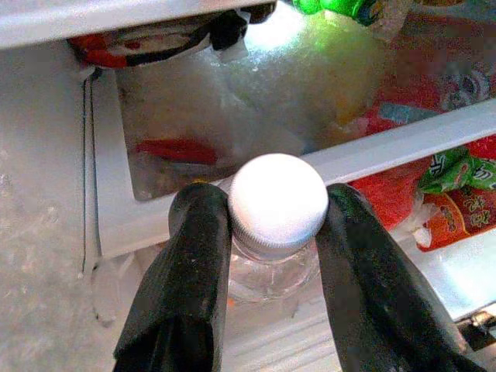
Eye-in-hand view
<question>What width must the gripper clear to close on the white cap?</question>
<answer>0.028 m, roughly.</answer>
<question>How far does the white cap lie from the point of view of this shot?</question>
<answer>Its depth is about 0.089 m.</answer>
